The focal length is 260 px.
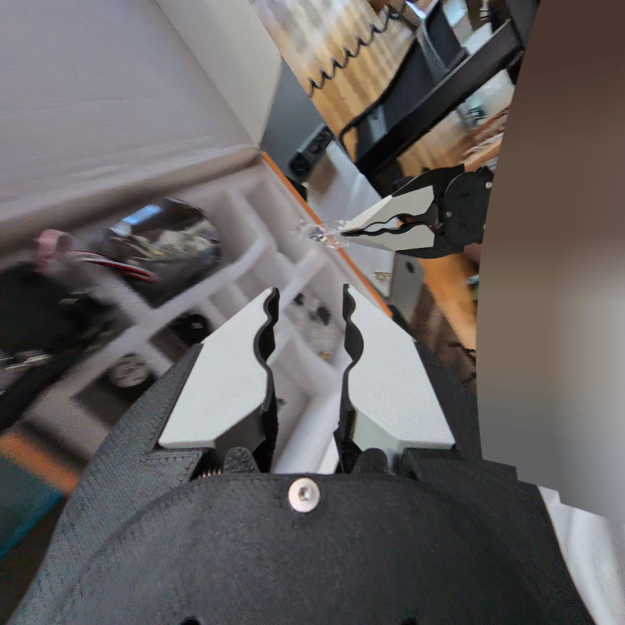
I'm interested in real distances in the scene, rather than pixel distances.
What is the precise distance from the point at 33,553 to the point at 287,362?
0.226 m

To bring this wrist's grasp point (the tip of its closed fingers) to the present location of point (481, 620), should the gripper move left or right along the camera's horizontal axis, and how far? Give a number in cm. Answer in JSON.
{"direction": "right", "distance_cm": 2.4}

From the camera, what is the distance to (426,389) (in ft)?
0.249

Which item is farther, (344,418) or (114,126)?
(114,126)

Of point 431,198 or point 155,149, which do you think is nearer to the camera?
point 155,149

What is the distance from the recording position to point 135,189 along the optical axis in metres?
0.210

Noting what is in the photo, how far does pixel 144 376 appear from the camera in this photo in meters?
0.183

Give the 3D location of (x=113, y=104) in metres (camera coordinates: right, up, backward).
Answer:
(-0.160, 0.168, -0.211)

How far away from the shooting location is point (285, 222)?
1.158 ft

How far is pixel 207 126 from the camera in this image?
27.3 centimetres

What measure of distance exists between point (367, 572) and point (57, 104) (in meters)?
0.301

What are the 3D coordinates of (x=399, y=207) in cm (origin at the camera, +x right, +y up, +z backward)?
(9.1, 11.0, -27.5)

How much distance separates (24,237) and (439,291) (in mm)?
3046

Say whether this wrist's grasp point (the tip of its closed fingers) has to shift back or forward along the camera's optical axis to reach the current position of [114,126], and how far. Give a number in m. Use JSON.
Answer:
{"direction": "forward", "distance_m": 0.055}

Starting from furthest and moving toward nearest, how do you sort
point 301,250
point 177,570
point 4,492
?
point 301,250, point 4,492, point 177,570

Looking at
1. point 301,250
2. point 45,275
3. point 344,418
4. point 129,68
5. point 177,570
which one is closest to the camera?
point 177,570

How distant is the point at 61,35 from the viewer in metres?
0.198

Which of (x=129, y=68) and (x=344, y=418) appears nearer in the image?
(x=344, y=418)

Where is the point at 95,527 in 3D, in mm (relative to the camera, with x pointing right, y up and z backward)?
(-41, -41, -49)

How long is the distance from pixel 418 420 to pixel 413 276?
0.692m

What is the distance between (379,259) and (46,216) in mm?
545

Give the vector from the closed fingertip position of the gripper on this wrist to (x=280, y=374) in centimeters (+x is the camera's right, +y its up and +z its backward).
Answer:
(-3.9, -9.0, -16.8)

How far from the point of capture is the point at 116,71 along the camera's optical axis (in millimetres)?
220

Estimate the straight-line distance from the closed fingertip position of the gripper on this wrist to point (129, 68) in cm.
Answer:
26.8

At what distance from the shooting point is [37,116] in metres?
0.174

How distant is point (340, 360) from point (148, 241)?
262 millimetres

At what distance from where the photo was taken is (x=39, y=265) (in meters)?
0.129
